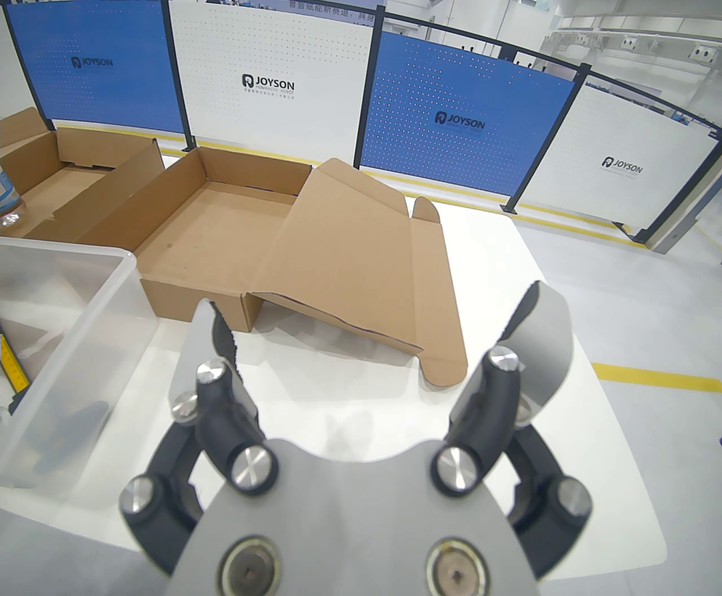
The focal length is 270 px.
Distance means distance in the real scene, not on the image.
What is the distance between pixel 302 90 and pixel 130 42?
4.358 ft

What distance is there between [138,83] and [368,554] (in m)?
3.109

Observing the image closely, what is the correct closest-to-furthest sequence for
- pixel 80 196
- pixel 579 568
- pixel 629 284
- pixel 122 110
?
pixel 579 568
pixel 80 196
pixel 629 284
pixel 122 110

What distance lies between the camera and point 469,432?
66mm

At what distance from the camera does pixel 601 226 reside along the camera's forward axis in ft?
8.085

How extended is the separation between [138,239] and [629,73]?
3.509m

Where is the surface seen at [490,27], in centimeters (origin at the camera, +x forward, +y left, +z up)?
(203.8, -106.8, 212.2)

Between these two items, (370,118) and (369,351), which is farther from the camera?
(370,118)

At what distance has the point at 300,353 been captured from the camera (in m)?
0.305

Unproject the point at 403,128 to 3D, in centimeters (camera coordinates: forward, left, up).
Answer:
(208.3, -34.9, 125.0)

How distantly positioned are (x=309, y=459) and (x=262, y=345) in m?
0.265

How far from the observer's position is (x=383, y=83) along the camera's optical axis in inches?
74.21

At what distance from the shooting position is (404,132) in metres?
2.105

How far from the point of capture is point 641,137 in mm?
1864

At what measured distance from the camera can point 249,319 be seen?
0.971 ft

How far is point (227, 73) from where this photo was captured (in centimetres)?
191.0

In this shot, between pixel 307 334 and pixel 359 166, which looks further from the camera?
pixel 359 166

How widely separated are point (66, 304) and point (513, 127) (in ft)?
8.500

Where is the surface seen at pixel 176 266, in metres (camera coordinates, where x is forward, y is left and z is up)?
(0.360, 0.248, 0.029)

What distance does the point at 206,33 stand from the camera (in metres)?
1.737

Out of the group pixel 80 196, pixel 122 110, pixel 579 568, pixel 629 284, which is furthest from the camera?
pixel 122 110

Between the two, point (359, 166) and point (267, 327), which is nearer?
point (267, 327)

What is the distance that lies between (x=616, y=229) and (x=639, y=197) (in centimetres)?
36.8
